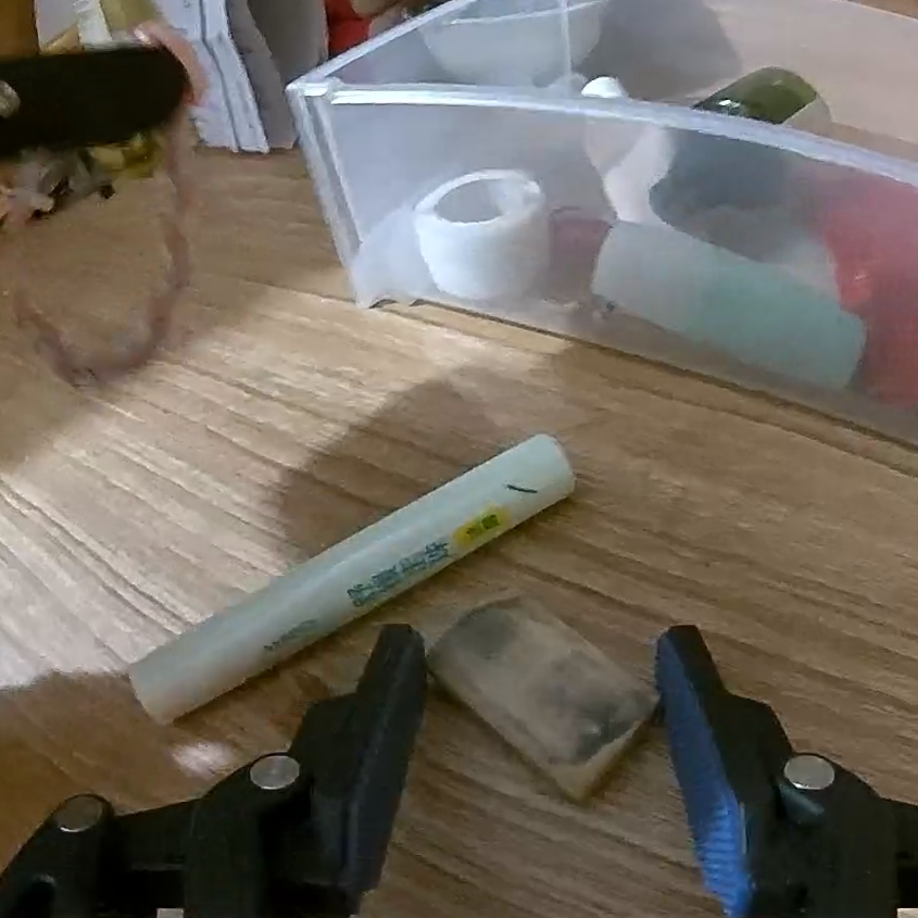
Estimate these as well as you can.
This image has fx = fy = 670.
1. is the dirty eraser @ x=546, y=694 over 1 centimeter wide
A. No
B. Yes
B
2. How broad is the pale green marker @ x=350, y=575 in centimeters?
1.6 centimeters
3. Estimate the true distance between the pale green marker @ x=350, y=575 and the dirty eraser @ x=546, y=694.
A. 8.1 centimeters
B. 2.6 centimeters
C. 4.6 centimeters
C
